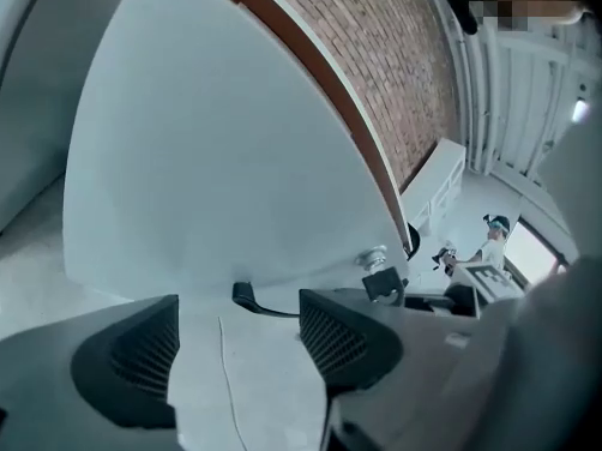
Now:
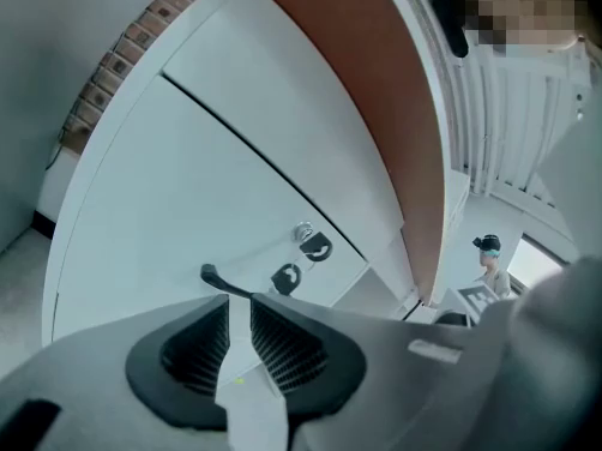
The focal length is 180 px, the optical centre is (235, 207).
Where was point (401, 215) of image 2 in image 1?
[346, 126]
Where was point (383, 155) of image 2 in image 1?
[320, 83]
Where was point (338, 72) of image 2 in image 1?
[288, 45]
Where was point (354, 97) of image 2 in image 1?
[297, 55]
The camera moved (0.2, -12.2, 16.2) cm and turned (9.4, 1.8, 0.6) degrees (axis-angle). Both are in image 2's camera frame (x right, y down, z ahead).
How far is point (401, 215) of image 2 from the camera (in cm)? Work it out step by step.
In image 1: (346, 126)
Lens distortion: too large to triangulate
Depth ≈ 18.3 cm
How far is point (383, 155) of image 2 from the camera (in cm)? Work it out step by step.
In image 1: (320, 83)
Lens distortion: too large to triangulate
Depth ≈ 13.2 cm
